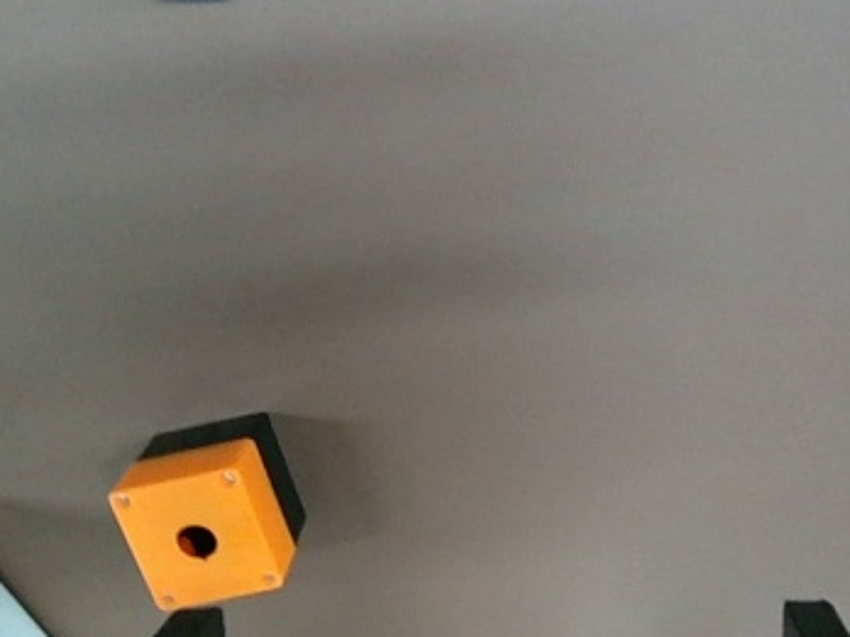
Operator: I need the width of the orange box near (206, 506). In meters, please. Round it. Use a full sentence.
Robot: The width across the orange box near (206, 506) works out to 0.09 meters.
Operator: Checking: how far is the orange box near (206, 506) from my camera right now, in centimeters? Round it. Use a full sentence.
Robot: The estimated depth of the orange box near (206, 506) from the camera is 49 centimeters.
